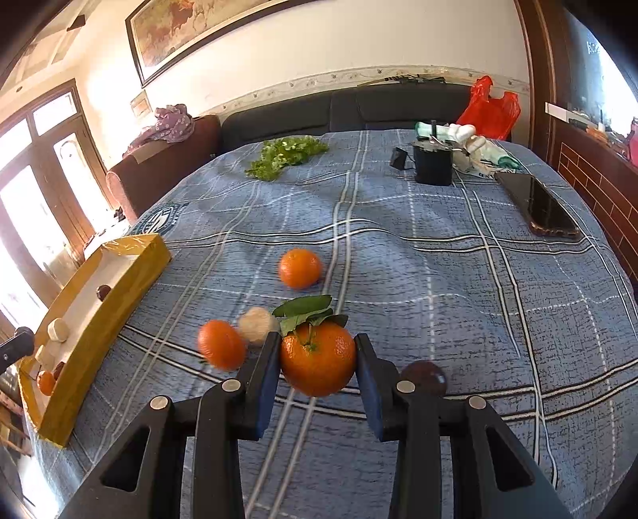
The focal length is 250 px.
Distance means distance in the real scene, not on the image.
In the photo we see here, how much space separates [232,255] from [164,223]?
0.838 ft

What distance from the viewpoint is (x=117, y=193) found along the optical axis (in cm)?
101.4

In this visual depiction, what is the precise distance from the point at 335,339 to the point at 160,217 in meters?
0.478

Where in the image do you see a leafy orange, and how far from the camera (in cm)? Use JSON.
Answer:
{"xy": [318, 359], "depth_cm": 9.8}

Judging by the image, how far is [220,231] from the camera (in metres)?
0.305

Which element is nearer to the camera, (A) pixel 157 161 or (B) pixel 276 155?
(B) pixel 276 155

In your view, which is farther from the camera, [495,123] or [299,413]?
[495,123]

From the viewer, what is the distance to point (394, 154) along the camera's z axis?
32.2 cm

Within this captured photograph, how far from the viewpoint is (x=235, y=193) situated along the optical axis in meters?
0.389

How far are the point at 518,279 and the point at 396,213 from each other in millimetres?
147

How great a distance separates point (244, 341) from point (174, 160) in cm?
156.9

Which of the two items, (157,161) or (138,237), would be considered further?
(157,161)

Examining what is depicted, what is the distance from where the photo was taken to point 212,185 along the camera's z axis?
45.9 cm

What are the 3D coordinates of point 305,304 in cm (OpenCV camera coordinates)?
(-0.5, 1.3, 11.7)

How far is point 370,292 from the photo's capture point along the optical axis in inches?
7.42

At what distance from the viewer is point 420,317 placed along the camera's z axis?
15.8 cm

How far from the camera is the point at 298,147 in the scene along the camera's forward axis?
0.437m

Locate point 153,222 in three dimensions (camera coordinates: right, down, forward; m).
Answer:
(-0.334, -0.111, 0.418)
